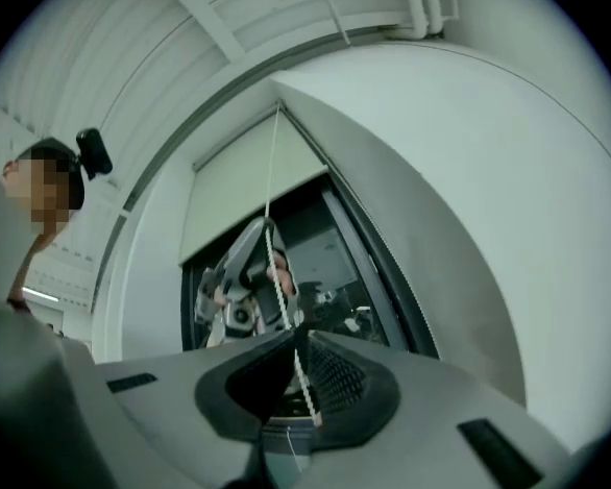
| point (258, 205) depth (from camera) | 20.3 in |
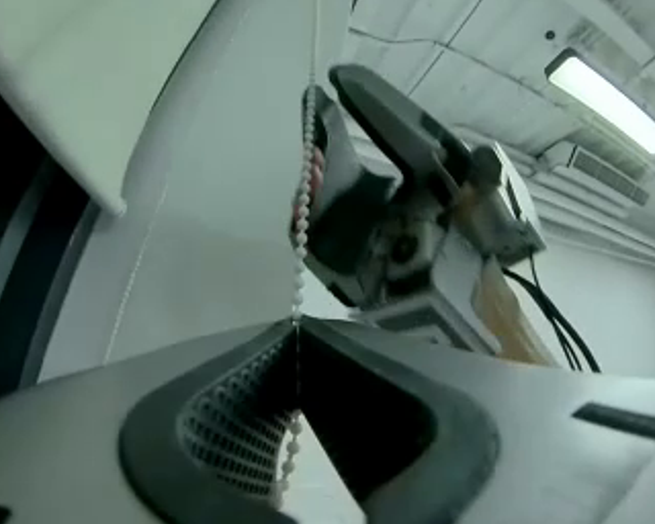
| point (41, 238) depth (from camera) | 9.0 in |
